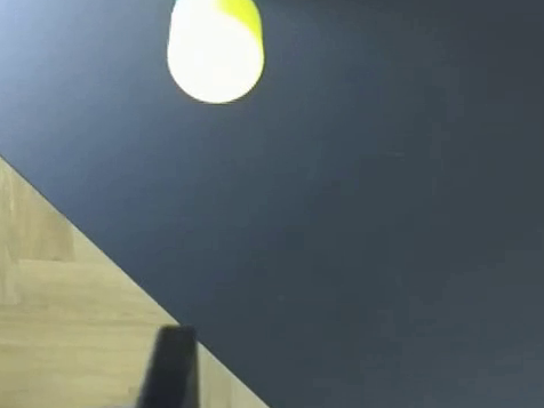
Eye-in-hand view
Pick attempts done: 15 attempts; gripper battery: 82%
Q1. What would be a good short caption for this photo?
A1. Bright yellow-and-white object on a dark surface

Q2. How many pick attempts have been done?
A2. 15 pick attempts have been done.

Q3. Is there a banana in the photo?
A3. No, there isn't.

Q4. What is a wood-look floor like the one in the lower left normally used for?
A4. It is used as a surface for people to walk on and to put furniture on.

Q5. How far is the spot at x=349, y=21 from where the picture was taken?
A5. 38.8 cm

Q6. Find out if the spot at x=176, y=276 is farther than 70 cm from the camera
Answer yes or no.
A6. No

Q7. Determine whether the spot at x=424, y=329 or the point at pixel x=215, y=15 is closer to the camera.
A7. The point at pixel x=215, y=15

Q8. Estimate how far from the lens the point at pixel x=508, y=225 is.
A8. 45.4 cm

